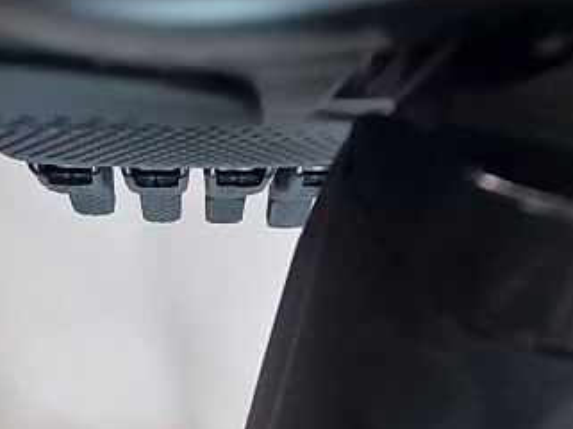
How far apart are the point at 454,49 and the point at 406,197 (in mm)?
14

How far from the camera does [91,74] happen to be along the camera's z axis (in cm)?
5.2

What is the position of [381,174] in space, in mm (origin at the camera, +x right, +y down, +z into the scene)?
(9, -4, 54)

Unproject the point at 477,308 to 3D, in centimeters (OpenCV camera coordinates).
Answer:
(1.6, 0.8, 4.6)

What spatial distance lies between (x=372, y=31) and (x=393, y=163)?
0.01 meters

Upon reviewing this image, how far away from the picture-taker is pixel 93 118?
6.0 cm

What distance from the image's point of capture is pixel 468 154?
0.05 meters

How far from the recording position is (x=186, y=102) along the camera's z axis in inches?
2.24

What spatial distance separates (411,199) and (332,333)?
0.57 inches

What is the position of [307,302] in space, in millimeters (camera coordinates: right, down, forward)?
(2, 9, 56)

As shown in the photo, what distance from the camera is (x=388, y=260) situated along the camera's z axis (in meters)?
0.05

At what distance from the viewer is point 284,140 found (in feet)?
0.22

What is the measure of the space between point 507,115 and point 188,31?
30mm

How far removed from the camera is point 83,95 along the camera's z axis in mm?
55

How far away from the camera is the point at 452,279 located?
47mm

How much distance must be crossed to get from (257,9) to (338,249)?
23 mm

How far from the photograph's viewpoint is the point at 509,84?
54 mm
